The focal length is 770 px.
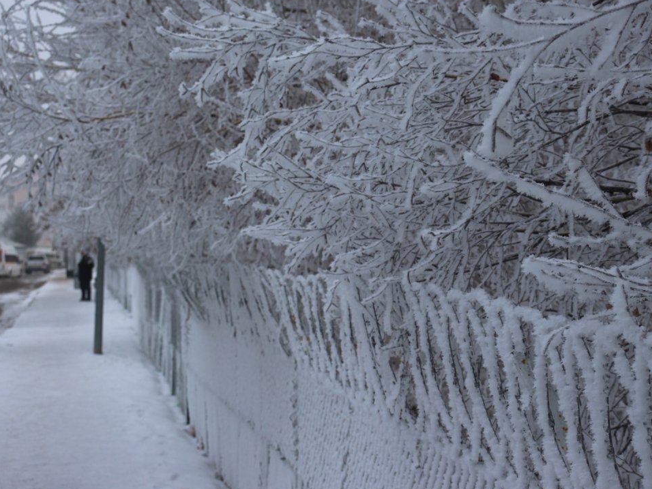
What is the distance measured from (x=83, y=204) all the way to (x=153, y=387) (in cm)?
476

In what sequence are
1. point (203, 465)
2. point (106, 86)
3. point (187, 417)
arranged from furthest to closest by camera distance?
point (187, 417), point (203, 465), point (106, 86)

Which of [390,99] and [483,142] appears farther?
[390,99]

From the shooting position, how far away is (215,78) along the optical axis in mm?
2797

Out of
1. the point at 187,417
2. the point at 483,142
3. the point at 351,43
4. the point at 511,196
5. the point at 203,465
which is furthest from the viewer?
the point at 187,417

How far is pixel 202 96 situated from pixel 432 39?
1208mm

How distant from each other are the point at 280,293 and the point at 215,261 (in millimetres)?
2763

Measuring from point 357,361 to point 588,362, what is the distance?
1576 mm

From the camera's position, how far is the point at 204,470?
271 inches

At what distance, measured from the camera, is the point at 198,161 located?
224 inches

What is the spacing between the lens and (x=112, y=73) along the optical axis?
555 cm

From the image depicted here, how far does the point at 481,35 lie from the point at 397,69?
0.27m

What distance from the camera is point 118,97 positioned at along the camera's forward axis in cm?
553

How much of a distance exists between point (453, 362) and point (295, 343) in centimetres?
186

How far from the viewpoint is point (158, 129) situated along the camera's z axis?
5.40 meters

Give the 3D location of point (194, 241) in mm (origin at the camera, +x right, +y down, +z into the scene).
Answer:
(-1079, -22, 6404)

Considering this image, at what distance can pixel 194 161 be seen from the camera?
18.3ft

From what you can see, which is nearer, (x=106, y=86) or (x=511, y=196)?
(x=511, y=196)

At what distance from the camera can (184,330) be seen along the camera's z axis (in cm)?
900

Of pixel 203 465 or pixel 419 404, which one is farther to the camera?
pixel 203 465

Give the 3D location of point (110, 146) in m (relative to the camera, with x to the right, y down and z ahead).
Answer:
(-1.51, -0.69, 5.48)

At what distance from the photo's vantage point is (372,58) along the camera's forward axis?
2.27 meters

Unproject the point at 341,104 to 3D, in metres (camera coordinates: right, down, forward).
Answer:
(0.06, -0.51, 2.84)
